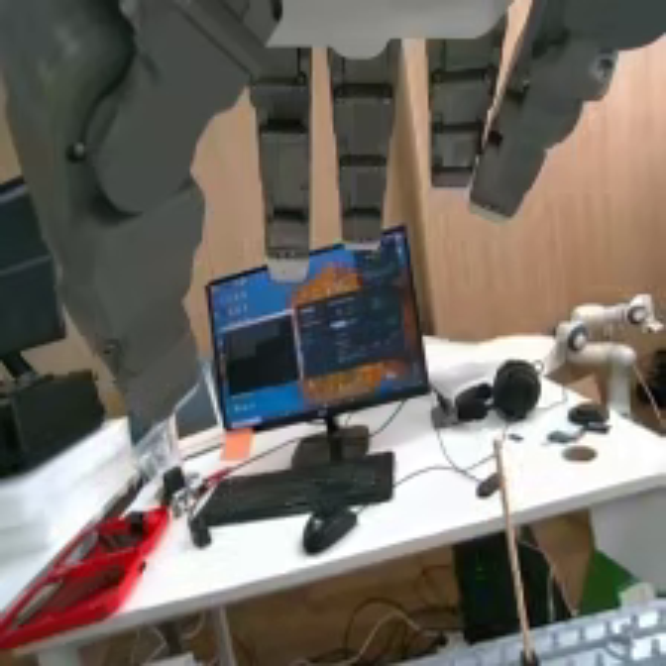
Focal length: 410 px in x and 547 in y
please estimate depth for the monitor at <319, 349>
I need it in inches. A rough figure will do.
~42 in

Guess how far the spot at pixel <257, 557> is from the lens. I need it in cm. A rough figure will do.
~74 cm

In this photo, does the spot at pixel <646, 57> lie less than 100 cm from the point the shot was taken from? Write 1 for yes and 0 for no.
0

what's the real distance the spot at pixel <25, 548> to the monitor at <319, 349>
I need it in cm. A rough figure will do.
~79 cm

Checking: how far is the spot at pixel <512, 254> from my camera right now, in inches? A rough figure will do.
~99 in

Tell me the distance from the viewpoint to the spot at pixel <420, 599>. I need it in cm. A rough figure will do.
~168 cm

